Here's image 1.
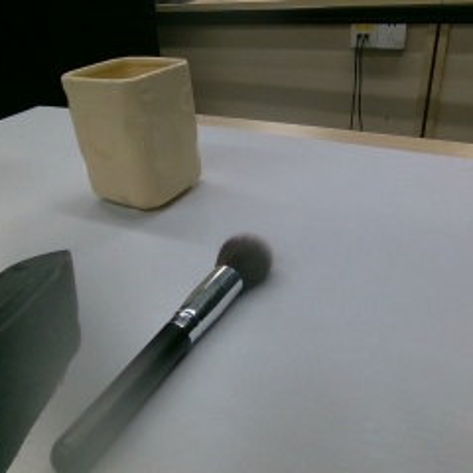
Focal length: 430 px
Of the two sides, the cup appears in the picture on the left.
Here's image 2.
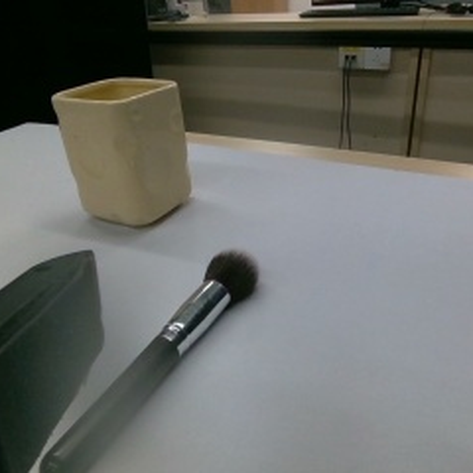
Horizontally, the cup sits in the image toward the left.
